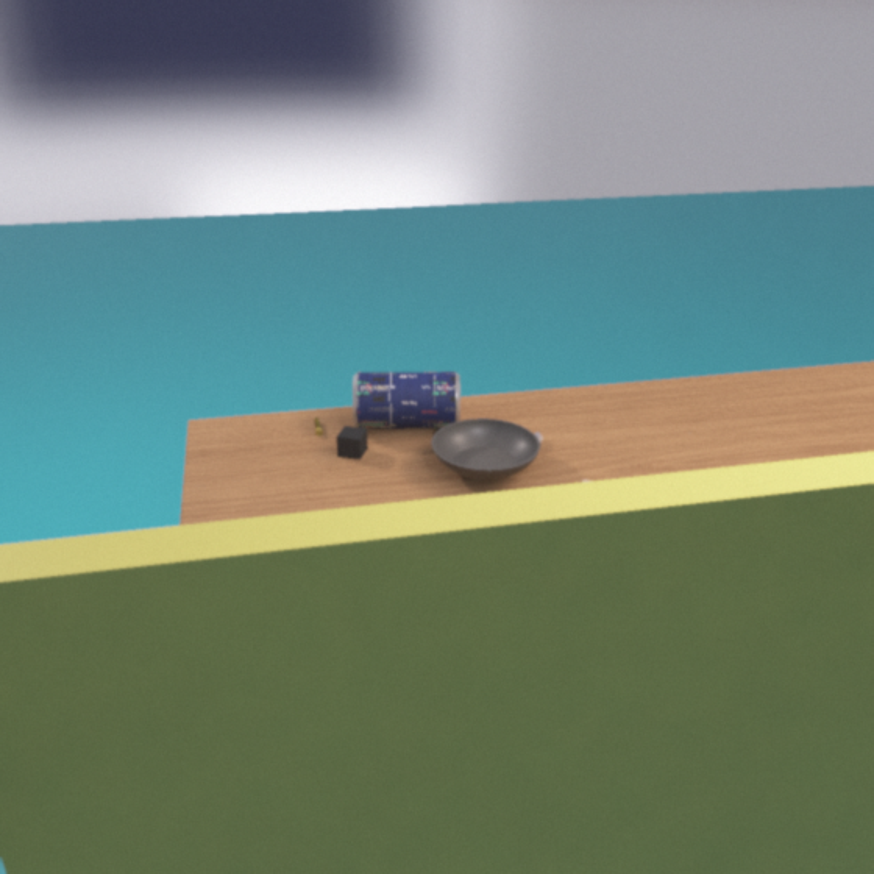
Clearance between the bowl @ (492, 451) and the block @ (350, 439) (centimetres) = 7.8cm
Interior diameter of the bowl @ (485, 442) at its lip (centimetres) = 11.0cm
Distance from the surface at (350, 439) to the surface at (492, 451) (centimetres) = 15.7cm
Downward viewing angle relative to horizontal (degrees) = 28°
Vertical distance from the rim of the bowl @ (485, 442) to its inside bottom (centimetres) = 2.4cm
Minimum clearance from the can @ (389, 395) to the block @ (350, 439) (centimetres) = 2.1cm
